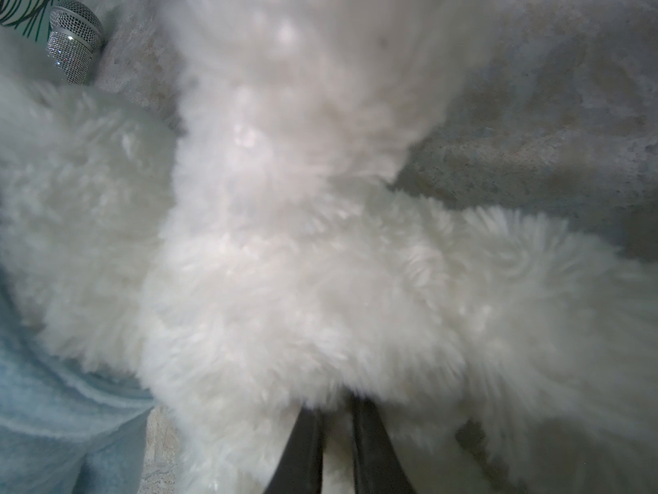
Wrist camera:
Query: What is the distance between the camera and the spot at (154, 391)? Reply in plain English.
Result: The range from the camera to the spot at (154, 391) is 8.9 centimetres.
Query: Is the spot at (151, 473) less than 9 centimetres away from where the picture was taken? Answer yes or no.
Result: No
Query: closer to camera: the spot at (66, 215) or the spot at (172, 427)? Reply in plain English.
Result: Weighing the spot at (66, 215) against the spot at (172, 427) for camera distance, the nearer is the spot at (66, 215).
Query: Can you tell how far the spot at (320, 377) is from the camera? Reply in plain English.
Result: From the lens, the spot at (320, 377) is about 7.8 centimetres away.
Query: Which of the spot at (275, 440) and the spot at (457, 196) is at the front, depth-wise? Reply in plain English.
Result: Between the spot at (275, 440) and the spot at (457, 196), the one that comes first in depth is the spot at (275, 440).
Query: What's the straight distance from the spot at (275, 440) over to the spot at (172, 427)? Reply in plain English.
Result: The 3D distance between the spot at (275, 440) and the spot at (172, 427) comes to 14.4 centimetres.
